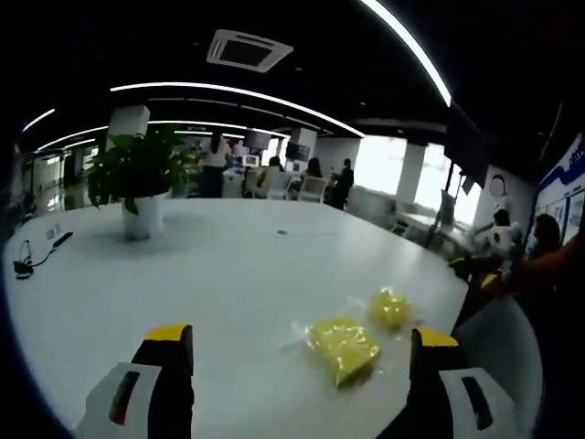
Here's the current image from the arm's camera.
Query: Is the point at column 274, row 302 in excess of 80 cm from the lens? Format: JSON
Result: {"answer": false}
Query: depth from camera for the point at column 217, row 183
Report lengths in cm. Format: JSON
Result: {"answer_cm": 253.2}
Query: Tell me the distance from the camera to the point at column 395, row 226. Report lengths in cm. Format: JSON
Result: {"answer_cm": 241.1}
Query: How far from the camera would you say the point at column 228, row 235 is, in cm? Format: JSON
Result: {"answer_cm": 57.3}
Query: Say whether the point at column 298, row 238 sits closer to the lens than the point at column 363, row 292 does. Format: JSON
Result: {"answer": false}
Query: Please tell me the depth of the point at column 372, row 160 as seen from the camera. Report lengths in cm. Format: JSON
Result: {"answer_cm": 513.9}
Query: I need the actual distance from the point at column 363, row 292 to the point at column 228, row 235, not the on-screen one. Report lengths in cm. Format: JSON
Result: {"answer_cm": 42.1}
